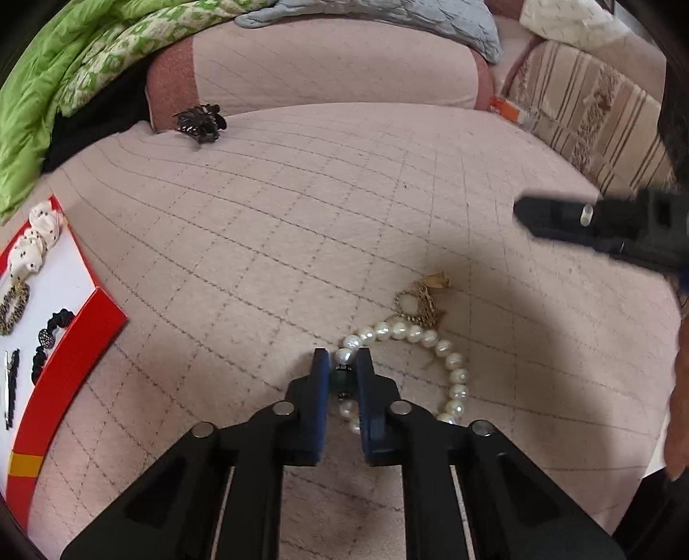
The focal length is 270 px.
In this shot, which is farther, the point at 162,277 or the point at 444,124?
the point at 444,124

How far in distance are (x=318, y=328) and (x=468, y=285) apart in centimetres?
10.4

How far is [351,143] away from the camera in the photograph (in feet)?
0.869

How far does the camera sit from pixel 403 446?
0.067 meters

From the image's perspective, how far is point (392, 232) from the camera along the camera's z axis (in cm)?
18.6

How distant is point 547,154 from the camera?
39.9 centimetres

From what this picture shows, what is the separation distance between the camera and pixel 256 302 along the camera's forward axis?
0.142 metres

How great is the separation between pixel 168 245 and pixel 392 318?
0.530 ft

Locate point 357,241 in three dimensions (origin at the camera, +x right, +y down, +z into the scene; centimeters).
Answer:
(1.0, -3.2, 17.7)

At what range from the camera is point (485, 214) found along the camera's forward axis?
217mm

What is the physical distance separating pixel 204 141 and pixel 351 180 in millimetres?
194

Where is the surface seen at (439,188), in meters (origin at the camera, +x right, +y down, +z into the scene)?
(0.093, -0.095, 0.230)

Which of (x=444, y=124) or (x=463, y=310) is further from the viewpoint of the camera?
(x=444, y=124)

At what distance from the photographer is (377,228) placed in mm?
187

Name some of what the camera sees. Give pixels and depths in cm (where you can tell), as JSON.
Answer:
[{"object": "dark green bead", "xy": [343, 381], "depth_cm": 11.5}, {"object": "pink pillow", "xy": [323, 64], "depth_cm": 34.4}, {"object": "black hair clip", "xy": [200, 120], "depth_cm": 23.2}, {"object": "red-rimmed white tray", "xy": [86, 340]}, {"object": "white pearl bracelet", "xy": [448, 357]}, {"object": "gold chain", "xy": [424, 301]}]

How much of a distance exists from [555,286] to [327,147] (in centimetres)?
26.3

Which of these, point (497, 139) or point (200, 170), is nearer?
point (200, 170)

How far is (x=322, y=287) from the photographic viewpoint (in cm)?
15.3
